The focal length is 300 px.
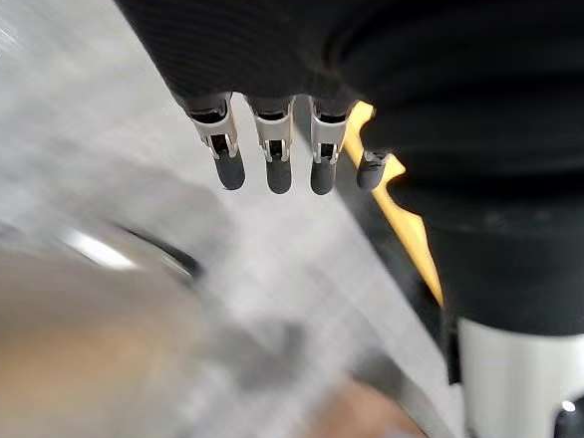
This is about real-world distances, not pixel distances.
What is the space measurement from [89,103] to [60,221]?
199 mm

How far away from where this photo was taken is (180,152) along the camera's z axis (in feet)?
1.878

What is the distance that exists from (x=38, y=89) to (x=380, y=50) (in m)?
0.621

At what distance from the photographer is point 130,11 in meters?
0.064

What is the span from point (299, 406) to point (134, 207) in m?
0.534

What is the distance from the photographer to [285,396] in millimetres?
630

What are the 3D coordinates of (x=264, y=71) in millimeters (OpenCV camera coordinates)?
(-6, -34, 72)

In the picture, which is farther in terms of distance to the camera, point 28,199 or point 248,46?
point 28,199

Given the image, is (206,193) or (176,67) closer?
(176,67)

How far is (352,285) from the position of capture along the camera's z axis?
2.384 feet

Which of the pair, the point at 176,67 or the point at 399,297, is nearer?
the point at 176,67

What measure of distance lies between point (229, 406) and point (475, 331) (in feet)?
2.125

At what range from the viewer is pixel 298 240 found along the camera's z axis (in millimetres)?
669

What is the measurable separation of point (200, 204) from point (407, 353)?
666 millimetres

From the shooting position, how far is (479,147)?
4.5 centimetres

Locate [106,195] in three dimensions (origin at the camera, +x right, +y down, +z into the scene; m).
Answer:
(-0.308, -0.038, 0.512)

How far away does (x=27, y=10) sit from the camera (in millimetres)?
491

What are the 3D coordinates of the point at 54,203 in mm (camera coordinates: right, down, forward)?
(-369, -23, 480)

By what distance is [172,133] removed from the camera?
0.569 meters

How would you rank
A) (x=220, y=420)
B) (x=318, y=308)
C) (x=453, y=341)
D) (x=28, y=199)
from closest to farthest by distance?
(x=453, y=341) → (x=28, y=199) → (x=220, y=420) → (x=318, y=308)

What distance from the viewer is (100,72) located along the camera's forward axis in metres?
0.527

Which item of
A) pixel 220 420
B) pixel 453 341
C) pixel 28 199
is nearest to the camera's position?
pixel 453 341

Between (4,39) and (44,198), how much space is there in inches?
9.78
